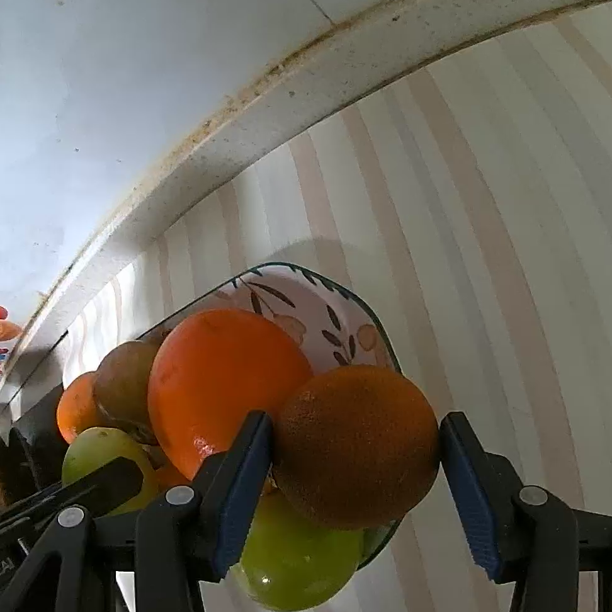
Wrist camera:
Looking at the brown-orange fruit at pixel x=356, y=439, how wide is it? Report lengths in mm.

47

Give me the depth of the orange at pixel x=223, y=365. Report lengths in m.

0.136

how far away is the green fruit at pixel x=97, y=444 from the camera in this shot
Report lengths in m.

0.143

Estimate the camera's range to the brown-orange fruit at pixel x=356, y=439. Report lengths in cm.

9.8

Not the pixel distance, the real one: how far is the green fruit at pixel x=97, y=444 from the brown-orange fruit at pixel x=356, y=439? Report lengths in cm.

12.9

